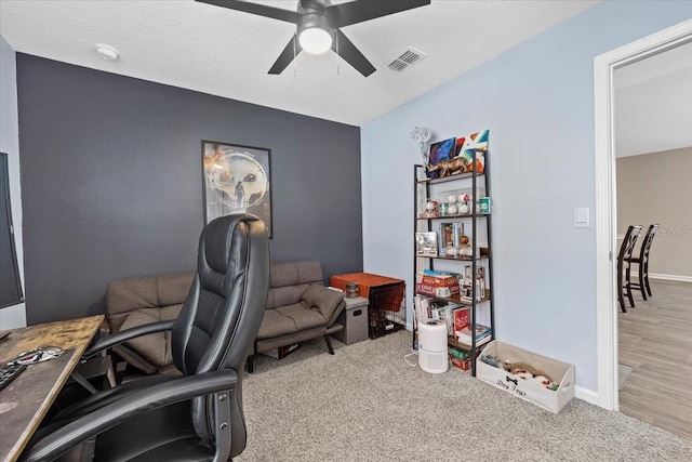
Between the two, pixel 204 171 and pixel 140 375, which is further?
pixel 204 171

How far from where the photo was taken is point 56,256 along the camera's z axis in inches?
92.4

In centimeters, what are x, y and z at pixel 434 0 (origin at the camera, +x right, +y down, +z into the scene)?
(54, -141, 181)

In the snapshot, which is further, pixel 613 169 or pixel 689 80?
pixel 689 80

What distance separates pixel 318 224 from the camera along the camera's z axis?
144 inches

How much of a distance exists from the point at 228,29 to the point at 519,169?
235cm

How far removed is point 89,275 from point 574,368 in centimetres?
377

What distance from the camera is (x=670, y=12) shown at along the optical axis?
1615 mm

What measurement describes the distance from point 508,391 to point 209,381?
207cm

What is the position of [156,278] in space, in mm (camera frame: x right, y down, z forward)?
(-1659, 416, 2580)

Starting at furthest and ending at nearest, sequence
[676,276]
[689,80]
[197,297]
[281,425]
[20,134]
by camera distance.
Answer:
[676,276] > [689,80] > [20,134] > [281,425] > [197,297]

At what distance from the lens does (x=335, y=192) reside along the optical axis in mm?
3781

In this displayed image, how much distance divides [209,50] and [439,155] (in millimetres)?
2112

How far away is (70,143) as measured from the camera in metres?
2.38

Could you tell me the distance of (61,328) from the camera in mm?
1599

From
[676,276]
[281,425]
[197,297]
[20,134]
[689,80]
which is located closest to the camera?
[197,297]

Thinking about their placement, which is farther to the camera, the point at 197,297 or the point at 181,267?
the point at 181,267

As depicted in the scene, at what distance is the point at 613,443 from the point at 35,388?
2.60m

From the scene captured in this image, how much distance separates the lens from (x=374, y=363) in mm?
2588

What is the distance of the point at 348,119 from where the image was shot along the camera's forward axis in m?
3.75

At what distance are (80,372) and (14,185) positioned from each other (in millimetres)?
1561

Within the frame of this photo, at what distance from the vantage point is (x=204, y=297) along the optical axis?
130cm

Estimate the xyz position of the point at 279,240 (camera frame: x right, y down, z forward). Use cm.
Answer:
(-76, 11, 336)
